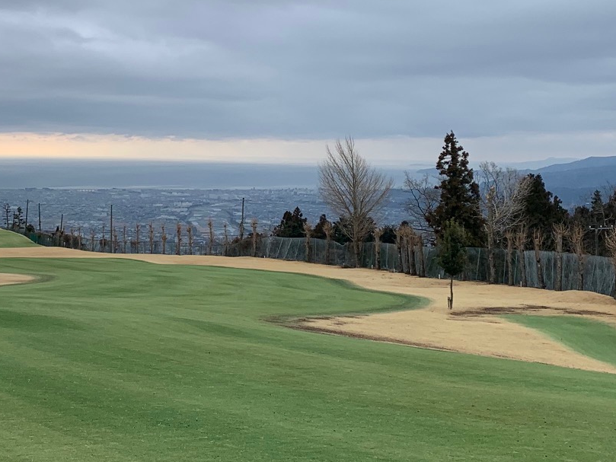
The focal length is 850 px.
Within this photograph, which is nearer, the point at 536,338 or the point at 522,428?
the point at 522,428

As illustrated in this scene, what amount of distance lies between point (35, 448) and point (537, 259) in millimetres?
45614

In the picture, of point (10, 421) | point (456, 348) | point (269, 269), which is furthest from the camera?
point (269, 269)

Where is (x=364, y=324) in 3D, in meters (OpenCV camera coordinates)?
(1.57, 2.81, 28.05)

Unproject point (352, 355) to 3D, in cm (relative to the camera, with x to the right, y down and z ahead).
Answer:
(76, 240, 1801)

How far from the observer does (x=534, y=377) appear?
16.6m

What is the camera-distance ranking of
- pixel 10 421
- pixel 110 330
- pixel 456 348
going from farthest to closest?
pixel 456 348, pixel 110 330, pixel 10 421

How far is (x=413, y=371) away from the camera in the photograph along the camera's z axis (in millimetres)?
15757

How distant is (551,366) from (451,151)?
5252cm

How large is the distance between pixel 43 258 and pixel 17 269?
433 inches

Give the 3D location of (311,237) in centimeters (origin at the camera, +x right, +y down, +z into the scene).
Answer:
(3, 50, 8181)

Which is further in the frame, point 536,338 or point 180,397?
point 536,338

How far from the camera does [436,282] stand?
56206 millimetres

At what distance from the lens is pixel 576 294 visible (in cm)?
4699

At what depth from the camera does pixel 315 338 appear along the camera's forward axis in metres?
21.4

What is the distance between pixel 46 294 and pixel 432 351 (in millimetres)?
17246

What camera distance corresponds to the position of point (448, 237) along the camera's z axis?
46829 mm

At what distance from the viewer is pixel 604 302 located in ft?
146

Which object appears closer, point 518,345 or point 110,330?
point 110,330

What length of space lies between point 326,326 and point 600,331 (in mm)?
10423

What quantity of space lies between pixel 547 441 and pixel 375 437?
1.84 metres

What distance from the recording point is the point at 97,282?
41.2m

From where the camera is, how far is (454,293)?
4800 cm
